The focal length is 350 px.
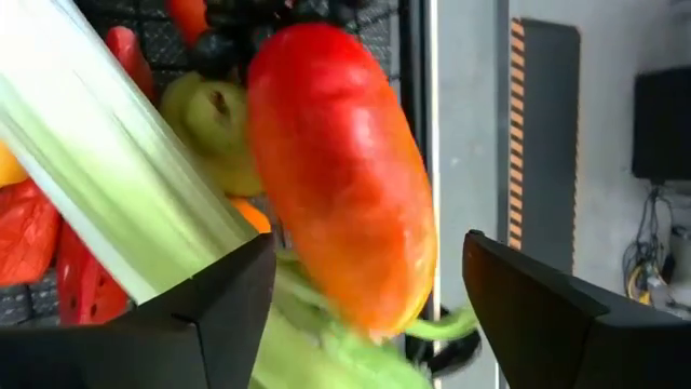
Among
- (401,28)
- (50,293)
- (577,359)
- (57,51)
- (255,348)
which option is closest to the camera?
(577,359)

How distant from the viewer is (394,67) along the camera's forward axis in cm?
29.5

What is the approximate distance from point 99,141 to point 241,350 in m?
0.09

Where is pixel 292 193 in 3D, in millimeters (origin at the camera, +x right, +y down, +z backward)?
(-19, 1, -136)

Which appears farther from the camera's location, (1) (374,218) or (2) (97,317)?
(2) (97,317)

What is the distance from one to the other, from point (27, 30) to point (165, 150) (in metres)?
0.05

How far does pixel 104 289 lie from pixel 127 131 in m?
0.10

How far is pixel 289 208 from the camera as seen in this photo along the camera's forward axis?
0.14 meters

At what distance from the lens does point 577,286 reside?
6.9cm

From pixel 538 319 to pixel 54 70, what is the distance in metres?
0.16

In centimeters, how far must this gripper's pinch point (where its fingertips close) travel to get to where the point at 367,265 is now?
2.9

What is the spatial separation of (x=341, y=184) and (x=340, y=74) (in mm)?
41

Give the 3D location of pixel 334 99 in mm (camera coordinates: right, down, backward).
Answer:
(-2, -33, -128)

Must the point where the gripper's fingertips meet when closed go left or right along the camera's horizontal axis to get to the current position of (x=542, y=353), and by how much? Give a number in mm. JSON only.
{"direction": "right", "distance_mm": 30}

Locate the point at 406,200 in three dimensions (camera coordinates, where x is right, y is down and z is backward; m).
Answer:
(0.026, 0.004, -0.136)

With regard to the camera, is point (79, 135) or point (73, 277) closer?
point (79, 135)

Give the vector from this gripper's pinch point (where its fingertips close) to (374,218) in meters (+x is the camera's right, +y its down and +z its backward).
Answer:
(0.002, -0.008, -0.023)

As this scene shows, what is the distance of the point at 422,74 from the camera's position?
11.75 inches

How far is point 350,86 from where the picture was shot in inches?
5.12

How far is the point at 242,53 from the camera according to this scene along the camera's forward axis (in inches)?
6.35

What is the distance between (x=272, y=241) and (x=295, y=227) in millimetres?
39

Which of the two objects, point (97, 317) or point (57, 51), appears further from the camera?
point (97, 317)

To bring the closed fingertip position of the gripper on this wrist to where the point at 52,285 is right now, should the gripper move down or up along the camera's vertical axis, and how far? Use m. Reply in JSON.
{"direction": "down", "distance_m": 0.038}

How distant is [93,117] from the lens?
4.72 inches

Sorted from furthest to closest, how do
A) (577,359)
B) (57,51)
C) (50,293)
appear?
(50,293) > (57,51) > (577,359)

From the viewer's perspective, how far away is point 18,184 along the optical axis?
0.580 ft

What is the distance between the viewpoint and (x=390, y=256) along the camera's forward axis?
0.13 meters
